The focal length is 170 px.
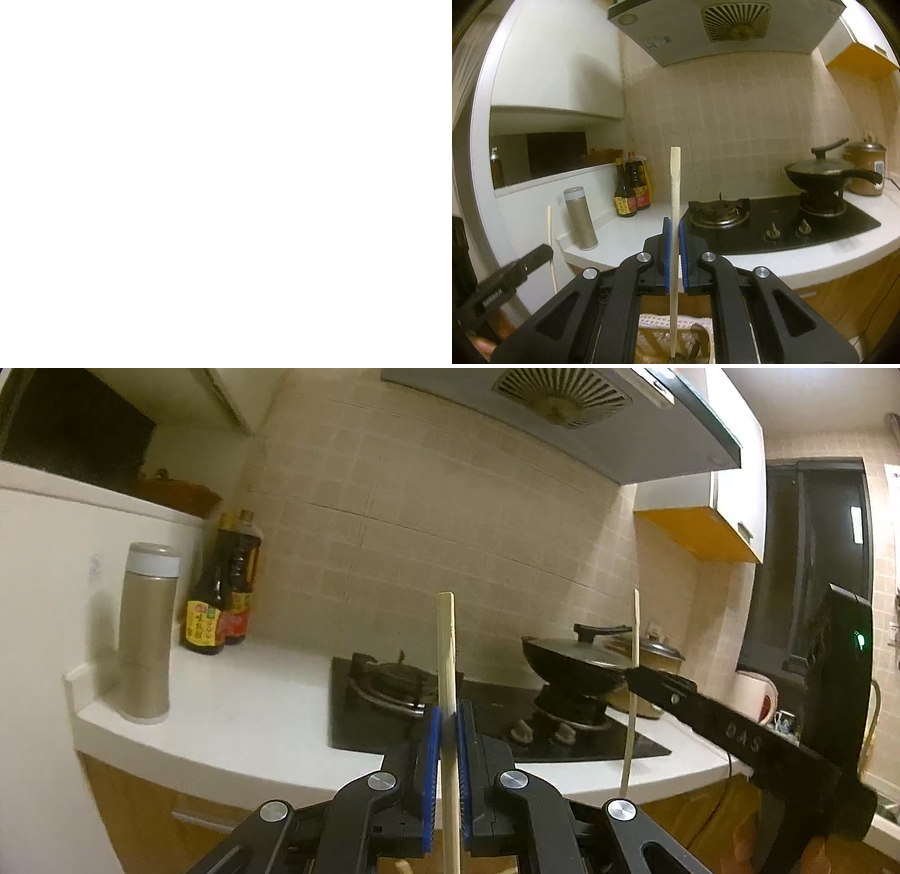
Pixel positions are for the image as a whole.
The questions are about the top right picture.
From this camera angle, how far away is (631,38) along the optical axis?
50.4 cm

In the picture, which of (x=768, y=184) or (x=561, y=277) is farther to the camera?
(x=768, y=184)

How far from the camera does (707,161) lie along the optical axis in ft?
2.823

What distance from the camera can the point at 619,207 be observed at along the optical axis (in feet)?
2.480

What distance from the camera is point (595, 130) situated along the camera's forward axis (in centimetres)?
100.8

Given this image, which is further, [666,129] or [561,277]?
[666,129]

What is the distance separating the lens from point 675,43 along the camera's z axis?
60.9 cm

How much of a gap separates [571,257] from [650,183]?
60.8cm

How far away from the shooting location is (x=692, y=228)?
562 millimetres

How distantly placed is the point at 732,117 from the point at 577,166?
37.56 inches

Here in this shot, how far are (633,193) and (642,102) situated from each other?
20.51 inches

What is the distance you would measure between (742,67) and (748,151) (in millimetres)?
449

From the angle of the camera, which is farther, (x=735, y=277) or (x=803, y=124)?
(x=803, y=124)

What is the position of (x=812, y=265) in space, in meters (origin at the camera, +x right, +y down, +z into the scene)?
(0.297, 0.180, 0.250)

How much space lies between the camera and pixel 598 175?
0.720 meters

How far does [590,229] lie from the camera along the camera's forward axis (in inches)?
19.18

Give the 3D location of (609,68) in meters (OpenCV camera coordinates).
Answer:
(-0.370, -0.655, 0.780)
